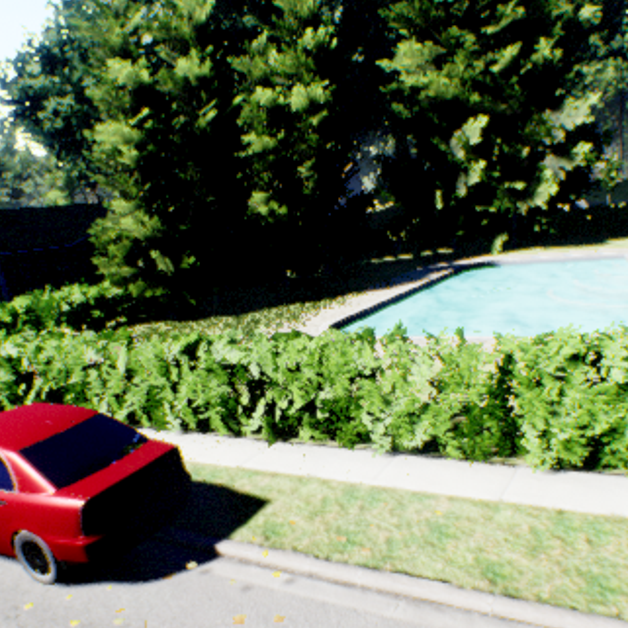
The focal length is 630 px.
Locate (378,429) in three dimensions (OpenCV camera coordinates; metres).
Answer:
(0.98, 1.82, 9.45)

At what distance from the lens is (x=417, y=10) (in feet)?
131

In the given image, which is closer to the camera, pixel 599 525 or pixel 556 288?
pixel 599 525

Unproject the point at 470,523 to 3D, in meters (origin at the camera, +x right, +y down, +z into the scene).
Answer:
(1.83, 2.48, 7.08)

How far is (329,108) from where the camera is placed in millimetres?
37805

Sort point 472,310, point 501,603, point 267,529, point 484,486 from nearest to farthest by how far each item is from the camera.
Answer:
1. point 501,603
2. point 267,529
3. point 484,486
4. point 472,310

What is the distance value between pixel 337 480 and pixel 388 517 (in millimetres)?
1380

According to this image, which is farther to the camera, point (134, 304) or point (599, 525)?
point (134, 304)

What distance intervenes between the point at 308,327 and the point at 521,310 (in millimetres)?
15062

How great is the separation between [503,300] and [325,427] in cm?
2614

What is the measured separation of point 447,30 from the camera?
40037mm

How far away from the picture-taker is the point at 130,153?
24621mm

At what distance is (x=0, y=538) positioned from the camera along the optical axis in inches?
279

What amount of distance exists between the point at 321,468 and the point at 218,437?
2652 mm

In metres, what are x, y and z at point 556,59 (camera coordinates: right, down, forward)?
(13.50, -13.79, 37.41)

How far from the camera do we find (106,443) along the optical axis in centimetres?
746

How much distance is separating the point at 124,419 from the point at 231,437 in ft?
9.02

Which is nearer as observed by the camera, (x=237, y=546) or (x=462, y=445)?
(x=237, y=546)

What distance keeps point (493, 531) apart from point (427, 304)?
941 inches

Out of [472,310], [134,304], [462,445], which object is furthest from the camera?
[472,310]

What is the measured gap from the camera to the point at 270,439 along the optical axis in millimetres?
10360

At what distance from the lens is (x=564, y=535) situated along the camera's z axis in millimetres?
6621

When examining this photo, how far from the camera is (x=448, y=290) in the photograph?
33.2 m
